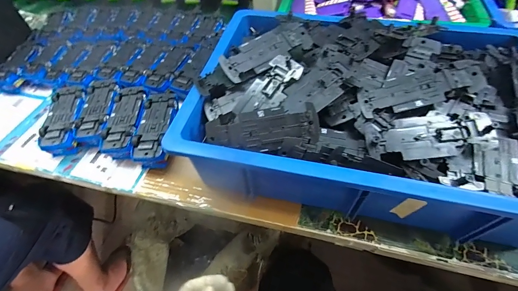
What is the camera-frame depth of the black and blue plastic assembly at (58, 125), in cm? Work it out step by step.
Opposite edges: (63, 87), (56, 156)
Physical size parallel to the image plane ≈ 11.6 cm
Apparent size = √((63 - 56)² + (156 - 87)²) = 69 px
Focal length ≈ 270 px
Depth = focal length × physical size / apparent size = 270 × 11.6 / 69 = 45.4 cm
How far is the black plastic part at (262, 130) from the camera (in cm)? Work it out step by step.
Opposite edges: (205, 140), (319, 124)
Physical size parallel to the image plane ≈ 13.1 cm
Apparent size = √((319 - 205)² + (140 - 124)²) = 115 px
Depth = focal length × physical size / apparent size = 270 × 13.1 / 115 = 30.8 cm
